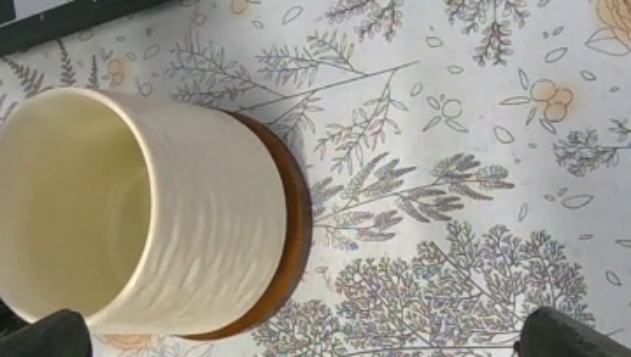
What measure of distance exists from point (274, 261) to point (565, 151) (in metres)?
0.128

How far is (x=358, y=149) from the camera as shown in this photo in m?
0.333

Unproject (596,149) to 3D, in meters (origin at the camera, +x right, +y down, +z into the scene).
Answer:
(0.107, -0.011, 0.290)

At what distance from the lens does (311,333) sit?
34.0 centimetres

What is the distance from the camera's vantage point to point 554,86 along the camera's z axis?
29.7cm

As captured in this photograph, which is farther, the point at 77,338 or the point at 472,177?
the point at 472,177

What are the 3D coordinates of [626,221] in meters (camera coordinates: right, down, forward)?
(0.116, 0.016, 0.284)

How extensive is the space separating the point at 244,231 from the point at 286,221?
0.034 m

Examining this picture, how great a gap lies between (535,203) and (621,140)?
0.039m

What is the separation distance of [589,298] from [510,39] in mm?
106

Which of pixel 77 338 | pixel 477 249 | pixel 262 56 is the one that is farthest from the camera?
pixel 262 56

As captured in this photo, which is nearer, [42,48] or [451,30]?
[451,30]

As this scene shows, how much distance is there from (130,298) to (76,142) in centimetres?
8.5

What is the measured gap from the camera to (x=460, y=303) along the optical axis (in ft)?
1.018

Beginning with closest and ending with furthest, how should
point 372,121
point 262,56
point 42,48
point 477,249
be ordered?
point 477,249 < point 372,121 < point 262,56 < point 42,48

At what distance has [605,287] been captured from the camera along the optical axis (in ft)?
0.938

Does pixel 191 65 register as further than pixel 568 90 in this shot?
Yes

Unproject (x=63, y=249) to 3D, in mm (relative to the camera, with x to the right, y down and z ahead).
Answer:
(-107, 30, 320)

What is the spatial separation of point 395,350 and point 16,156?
0.572ft

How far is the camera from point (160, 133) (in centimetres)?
27.2

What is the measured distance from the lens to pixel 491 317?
0.304 m

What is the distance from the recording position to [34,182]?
1.013 feet

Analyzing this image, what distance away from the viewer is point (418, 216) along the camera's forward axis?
31.9 centimetres
